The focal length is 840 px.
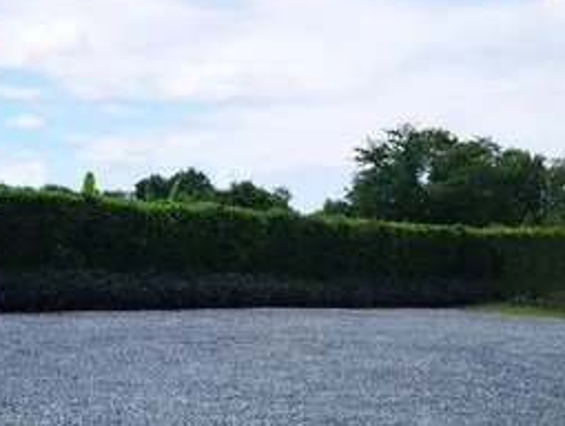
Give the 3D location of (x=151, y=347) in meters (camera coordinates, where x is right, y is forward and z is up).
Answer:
(-1.48, 9.49, -1.51)

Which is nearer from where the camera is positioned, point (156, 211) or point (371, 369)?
point (371, 369)

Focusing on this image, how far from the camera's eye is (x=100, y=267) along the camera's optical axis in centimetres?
1472

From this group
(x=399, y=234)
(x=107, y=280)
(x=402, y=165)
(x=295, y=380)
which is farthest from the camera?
(x=402, y=165)

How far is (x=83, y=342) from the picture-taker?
9502 mm

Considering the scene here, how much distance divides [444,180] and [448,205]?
1149 millimetres

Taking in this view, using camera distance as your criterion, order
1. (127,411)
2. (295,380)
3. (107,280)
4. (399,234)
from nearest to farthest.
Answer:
(127,411) → (295,380) → (107,280) → (399,234)

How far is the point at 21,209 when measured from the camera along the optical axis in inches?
530

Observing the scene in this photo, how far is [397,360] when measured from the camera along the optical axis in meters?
9.88

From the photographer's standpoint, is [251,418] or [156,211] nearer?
[251,418]

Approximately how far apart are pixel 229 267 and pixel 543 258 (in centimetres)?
965

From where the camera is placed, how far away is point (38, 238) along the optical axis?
45.2 feet

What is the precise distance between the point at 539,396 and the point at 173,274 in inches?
335

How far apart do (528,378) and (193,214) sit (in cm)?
824

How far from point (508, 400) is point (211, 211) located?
949cm

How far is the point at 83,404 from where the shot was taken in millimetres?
6306

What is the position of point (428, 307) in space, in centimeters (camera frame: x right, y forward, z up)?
(335, 2107, -219)

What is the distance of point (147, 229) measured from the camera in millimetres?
15443

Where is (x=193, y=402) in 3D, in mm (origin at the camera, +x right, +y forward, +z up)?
(-709, 6713, -1481)

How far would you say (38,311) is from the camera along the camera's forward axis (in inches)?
511

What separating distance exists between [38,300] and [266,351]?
4867mm

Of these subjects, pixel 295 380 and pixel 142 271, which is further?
pixel 142 271

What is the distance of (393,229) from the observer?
21.2 meters
